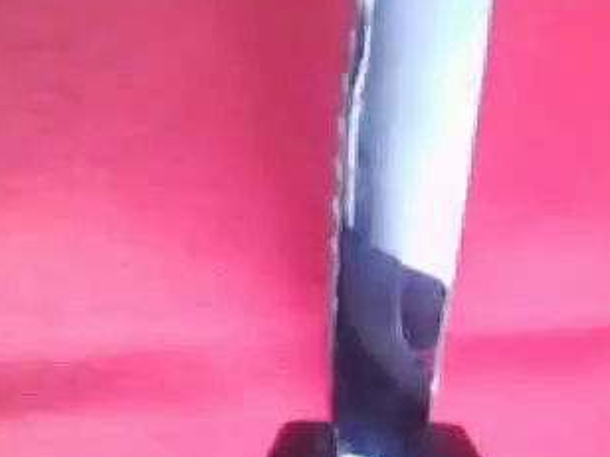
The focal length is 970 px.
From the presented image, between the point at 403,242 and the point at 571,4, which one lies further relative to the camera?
the point at 571,4

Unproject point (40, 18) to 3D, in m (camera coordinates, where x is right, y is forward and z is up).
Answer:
(-0.036, 0.135, 0.028)

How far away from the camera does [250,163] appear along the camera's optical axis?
0.456ft

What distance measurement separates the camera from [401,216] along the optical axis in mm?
106

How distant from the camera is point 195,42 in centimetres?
13.7

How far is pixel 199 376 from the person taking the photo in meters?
0.140

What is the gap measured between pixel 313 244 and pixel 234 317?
0.015 m

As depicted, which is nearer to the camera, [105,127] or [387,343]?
[387,343]

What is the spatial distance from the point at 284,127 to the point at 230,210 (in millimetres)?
14

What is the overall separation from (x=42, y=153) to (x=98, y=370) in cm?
3.1

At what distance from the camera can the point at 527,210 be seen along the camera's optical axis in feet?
0.471

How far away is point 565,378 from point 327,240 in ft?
0.138

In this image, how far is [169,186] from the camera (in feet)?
0.453

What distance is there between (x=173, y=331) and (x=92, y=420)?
17mm

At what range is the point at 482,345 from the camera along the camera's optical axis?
14.4 cm

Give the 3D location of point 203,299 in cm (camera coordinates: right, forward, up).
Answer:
(-1.4, 14.0, -1.0)

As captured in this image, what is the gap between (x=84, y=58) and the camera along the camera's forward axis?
136 mm

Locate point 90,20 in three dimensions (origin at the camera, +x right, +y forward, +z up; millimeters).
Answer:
(-29, 136, 28)

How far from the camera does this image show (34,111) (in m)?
0.136

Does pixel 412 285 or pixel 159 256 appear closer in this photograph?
pixel 412 285

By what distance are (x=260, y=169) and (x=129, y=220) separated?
0.019 m
